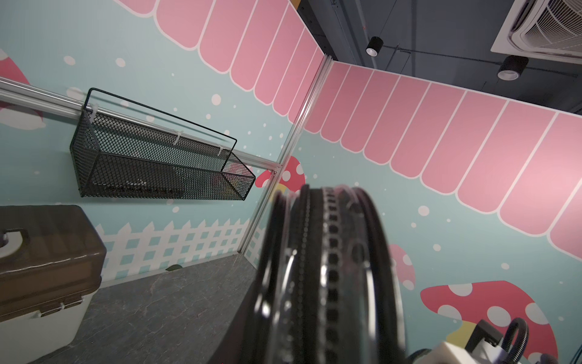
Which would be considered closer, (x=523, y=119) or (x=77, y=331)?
(x=77, y=331)

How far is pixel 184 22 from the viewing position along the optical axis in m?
0.481

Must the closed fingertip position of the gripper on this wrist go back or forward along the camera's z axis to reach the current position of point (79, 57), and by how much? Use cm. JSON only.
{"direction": "forward", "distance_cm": 28.5}

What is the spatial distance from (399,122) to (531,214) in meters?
0.420

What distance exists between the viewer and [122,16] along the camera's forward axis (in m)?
0.402

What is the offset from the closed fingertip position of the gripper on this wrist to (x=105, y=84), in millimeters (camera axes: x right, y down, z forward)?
(-391, -229, 325)

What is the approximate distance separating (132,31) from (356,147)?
720mm

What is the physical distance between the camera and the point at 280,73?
766mm

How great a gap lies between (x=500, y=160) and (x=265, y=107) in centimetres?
75.4

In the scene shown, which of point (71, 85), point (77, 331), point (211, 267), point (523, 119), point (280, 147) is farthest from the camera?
point (280, 147)

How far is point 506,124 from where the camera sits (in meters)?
0.582

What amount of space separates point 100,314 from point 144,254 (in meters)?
0.174

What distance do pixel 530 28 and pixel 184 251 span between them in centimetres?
268.5

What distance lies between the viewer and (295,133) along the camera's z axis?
942 millimetres

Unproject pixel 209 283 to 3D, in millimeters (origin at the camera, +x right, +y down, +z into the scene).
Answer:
(-299, 356, 725)

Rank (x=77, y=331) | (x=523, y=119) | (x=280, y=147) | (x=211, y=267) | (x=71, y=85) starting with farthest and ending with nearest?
(x=280, y=147) → (x=211, y=267) → (x=523, y=119) → (x=77, y=331) → (x=71, y=85)

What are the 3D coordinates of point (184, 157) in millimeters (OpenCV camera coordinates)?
(-314, -51, 586)

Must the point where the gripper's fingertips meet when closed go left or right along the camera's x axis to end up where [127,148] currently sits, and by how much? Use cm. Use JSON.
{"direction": "left", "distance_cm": 38.5}

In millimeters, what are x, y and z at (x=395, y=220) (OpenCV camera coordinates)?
(352, 142, 701)

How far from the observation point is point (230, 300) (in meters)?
0.703

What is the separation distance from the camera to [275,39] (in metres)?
0.691

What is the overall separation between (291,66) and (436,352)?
84.4 cm

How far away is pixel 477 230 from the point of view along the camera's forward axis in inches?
23.17

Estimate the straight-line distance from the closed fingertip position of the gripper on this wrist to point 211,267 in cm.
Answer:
82.4

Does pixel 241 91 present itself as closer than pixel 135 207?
No

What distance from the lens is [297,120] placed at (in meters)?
0.939

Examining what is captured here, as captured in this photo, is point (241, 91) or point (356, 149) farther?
point (356, 149)
